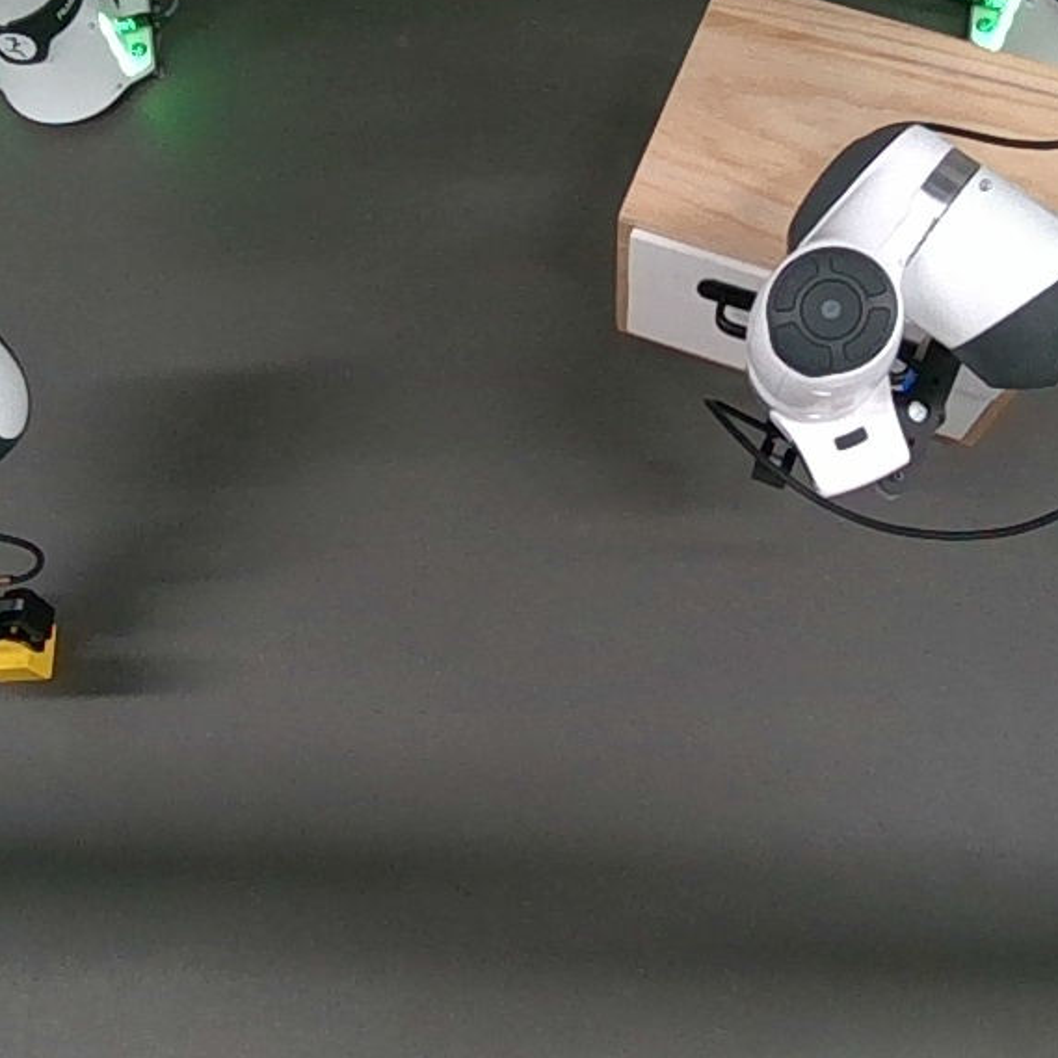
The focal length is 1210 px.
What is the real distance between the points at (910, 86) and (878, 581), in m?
0.42
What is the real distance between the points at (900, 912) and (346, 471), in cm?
60.3
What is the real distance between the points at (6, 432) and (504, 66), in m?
0.68
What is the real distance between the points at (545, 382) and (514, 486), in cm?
10.7
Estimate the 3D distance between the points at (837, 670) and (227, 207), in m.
0.74
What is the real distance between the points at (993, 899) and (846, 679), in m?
0.20
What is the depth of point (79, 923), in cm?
99.1
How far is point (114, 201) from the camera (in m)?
1.23
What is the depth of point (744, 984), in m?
0.95
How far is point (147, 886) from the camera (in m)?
1.00
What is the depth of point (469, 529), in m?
1.10
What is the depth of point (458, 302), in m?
1.18
